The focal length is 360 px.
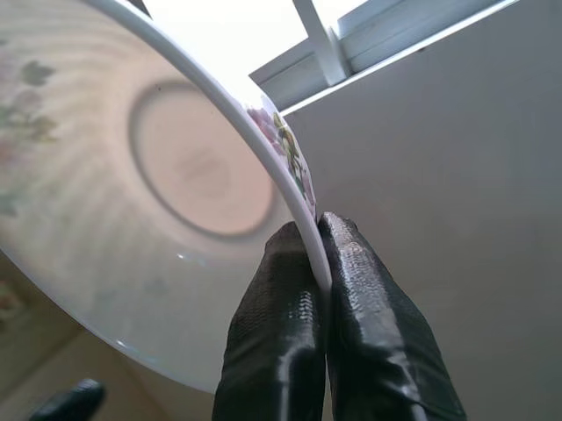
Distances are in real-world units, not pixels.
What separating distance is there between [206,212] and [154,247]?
33 mm

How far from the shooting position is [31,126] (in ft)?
0.438

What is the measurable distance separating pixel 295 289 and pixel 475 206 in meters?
0.272

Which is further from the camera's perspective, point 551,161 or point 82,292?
point 551,161

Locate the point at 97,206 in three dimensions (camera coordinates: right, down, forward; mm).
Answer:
(-82, 0, 158)

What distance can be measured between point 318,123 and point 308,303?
0.856 feet

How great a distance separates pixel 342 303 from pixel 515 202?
27.1 centimetres

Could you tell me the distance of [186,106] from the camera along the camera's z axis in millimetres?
134

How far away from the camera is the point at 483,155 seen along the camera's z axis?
0.266 meters

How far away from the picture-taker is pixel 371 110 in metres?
0.283

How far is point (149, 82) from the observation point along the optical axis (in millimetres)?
130

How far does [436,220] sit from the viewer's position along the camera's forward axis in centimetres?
30.3

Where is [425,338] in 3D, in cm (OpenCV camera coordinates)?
(2.4, 2.2, 5.9)

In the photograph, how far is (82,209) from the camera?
15.6cm

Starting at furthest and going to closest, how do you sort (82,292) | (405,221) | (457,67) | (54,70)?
(405,221), (457,67), (82,292), (54,70)

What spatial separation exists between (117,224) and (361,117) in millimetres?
205

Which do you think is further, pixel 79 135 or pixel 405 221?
pixel 405 221

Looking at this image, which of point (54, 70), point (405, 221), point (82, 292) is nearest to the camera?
point (54, 70)

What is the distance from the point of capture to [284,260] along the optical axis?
0.226 ft

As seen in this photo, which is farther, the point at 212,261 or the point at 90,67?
the point at 212,261

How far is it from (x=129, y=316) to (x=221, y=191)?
0.072m

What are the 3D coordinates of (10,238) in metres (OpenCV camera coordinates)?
(-0.110, 0.013, 0.144)

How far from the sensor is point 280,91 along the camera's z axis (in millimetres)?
393
